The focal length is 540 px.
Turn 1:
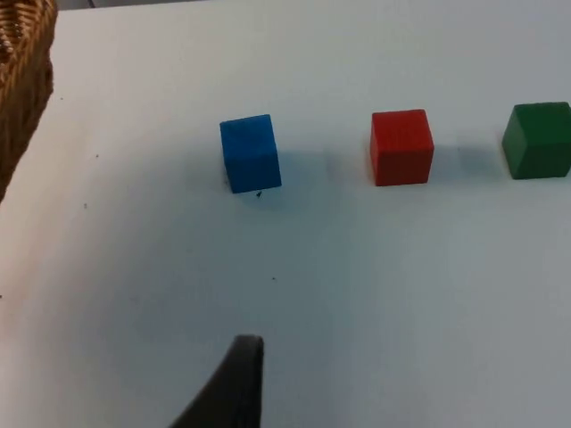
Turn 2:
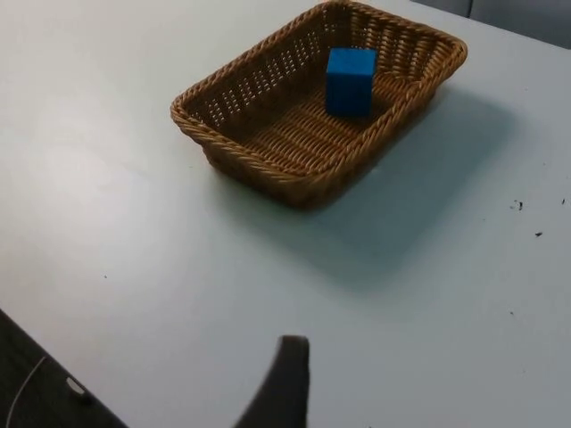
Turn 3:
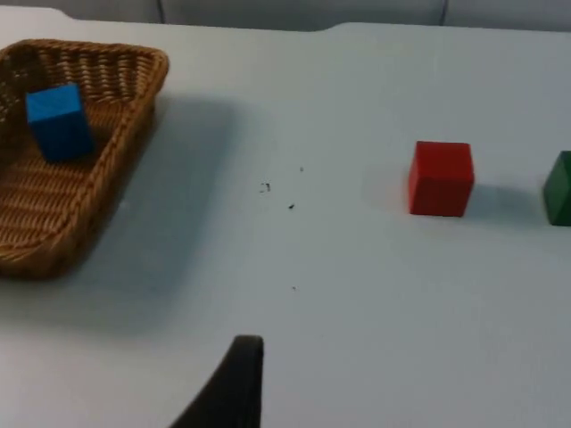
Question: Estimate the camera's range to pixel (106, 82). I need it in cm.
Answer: 61.6 centimeters.

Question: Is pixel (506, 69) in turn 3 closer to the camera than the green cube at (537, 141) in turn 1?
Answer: No.

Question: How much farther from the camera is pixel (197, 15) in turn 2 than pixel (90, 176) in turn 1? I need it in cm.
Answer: 23.9 centimeters.

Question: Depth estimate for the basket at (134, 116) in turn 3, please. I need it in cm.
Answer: 51.7 centimeters.

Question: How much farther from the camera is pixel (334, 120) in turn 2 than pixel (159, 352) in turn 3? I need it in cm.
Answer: 17.3 centimeters.

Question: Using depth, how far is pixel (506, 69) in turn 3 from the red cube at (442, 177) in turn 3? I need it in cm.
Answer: 27.5 centimeters.

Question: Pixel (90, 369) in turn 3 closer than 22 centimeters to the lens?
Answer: No.

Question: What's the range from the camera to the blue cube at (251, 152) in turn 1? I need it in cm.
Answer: 48.7 centimeters.

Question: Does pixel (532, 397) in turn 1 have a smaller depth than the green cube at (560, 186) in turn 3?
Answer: Yes.

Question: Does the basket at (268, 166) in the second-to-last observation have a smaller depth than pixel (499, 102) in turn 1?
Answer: Yes.

